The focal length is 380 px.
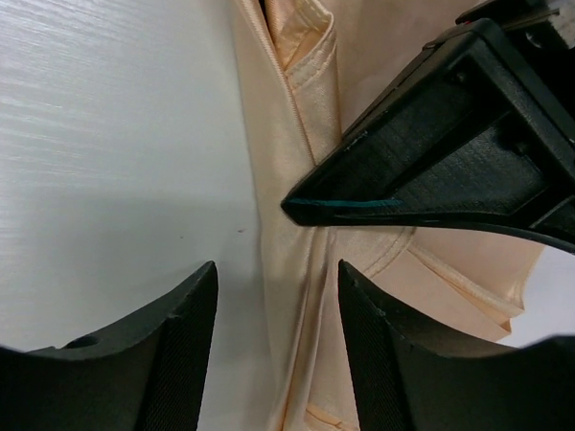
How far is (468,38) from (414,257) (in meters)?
0.13

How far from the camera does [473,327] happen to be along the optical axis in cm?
25.1

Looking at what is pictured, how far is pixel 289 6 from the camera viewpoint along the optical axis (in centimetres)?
13.9

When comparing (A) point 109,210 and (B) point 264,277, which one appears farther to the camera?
(B) point 264,277

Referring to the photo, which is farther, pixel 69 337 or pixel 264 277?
pixel 264 277

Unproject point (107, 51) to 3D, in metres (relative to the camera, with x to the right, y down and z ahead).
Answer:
(-0.058, -0.053, 0.118)

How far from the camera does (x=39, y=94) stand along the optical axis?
112mm

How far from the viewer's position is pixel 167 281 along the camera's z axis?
0.15m

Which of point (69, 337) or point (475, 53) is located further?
point (69, 337)

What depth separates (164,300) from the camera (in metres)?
0.10

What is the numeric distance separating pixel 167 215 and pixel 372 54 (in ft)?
0.37

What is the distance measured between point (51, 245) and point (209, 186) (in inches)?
2.29

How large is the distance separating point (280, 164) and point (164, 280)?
6.5 centimetres

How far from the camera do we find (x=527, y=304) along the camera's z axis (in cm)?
31.1

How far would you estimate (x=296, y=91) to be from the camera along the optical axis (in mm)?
145

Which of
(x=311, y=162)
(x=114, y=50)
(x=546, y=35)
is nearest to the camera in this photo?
(x=546, y=35)

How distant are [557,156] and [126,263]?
0.15 metres

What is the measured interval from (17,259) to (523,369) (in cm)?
13.7

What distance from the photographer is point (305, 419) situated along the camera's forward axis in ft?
0.61

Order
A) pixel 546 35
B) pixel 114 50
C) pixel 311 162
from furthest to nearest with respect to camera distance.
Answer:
pixel 311 162
pixel 114 50
pixel 546 35

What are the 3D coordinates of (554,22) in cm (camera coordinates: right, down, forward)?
(6.3, -4.5, 8.9)

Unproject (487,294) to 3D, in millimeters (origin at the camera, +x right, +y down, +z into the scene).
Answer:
(130, 51, 244)

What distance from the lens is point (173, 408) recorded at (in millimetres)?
86
